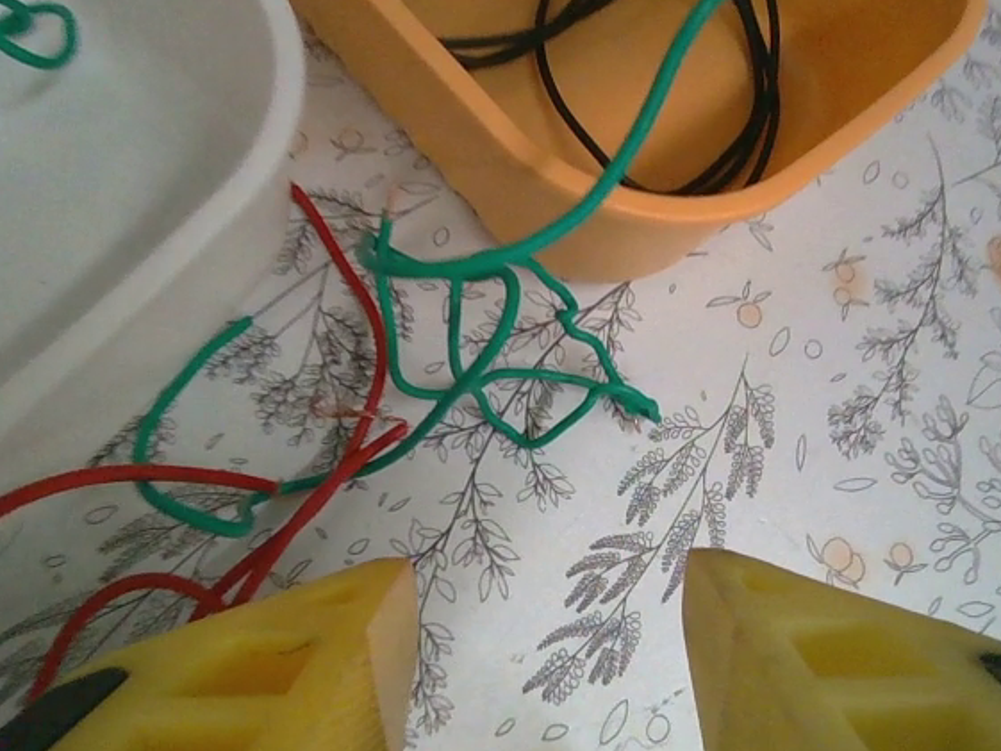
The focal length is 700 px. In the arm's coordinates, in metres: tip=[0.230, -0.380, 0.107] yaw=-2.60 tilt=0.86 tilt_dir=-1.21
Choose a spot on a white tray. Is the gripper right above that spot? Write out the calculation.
White tray: at (125, 195)
Going straight down, the gripper lands at: (481, 605)
Offset right in the image ≈ -0.100 m
Offset up in the image ≈ 0.104 m
Image right, in the arm's axes = (cos(yaw), sin(yaw)) = (cos(-2.60), sin(-2.60)) = (-0.857, -0.516)
Image up, in the arm's axes = (-sin(yaw), cos(yaw)) = (0.516, -0.857)
Move = offset right × image right + offset up × image up = -0.100 × (-0.857, -0.516) + 0.104 × (0.516, -0.857) = (0.139, -0.038) m
Target = tip + move = (0.230, -0.380) + (0.139, -0.038) = (0.369, -0.418) m
Length of the move = √(0.139² + (-0.038)²) = 0.144 m
Lined up (within 0.02 m)? 0.144 ≥ 0.02, so no
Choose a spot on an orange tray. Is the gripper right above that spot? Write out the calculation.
Orange tray: at (882, 8)
Going straight down, the gripper lands at: (481, 605)
Offset right in the image ≈ 0.116 m
Offset up in the image ≈ 0.169 m
Image right, in the arm's axes = (cos(yaw), sin(yaw)) = (cos(-2.60), sin(-2.60)) = (-0.857, -0.516)
Image up, in the arm's axes = (-sin(yaw), cos(yaw)) = (0.516, -0.857)
Move = offset right × image right + offset up × image up = 0.116 × (-0.857, -0.516) + 0.169 × (0.516, -0.857) = (-0.012, -0.205) m
Target = tip + move = (0.230, -0.380) + (-0.012, -0.205) = (0.218, -0.585) m
Length of the move = √((-0.012)² + (-0.205)²) = 0.205 m
Lined up (within 0.02 m)? 0.205 ≥ 0.02, so no
